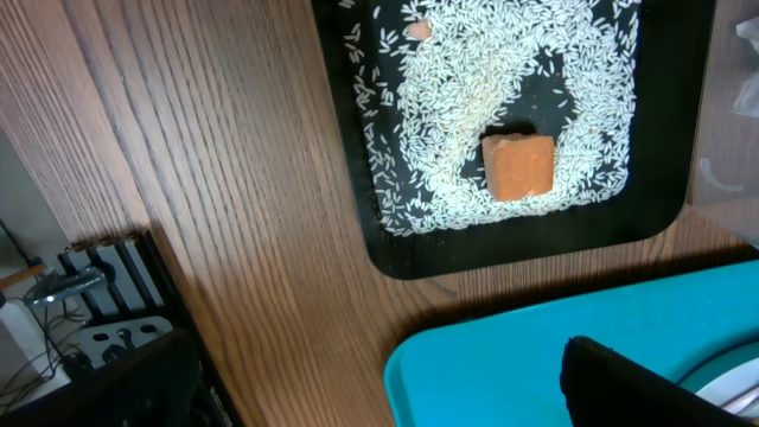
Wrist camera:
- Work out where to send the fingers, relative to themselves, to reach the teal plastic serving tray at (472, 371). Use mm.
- 77 millimetres to the right, 188 millimetres down and 161 millimetres forward.
